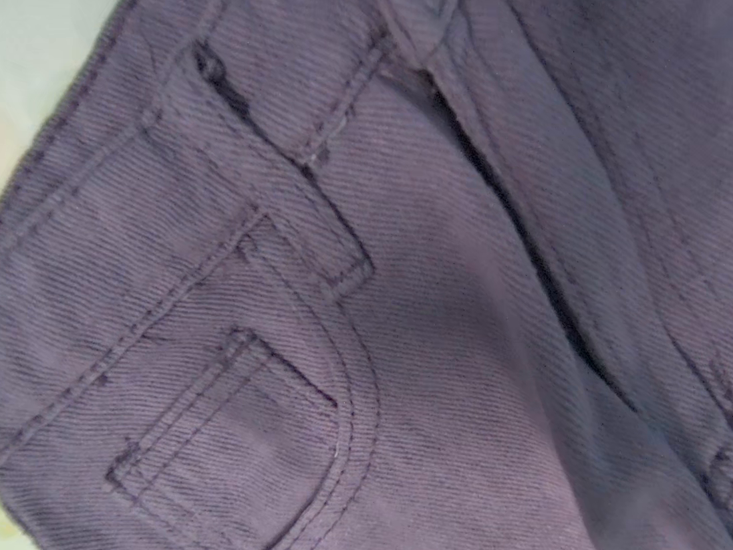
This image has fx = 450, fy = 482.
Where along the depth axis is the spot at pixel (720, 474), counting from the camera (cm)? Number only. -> 10.2
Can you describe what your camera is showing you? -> I see a close-up of purplish-grey twill trousers, with a belt loop, a curved front pocket, a small inner pocket and lines of stitching, against a pale background.
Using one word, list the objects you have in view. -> Trousers
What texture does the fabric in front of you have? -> It has the fine ribbed lines of a twill or denim weave.
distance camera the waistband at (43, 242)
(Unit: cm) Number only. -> 12.8
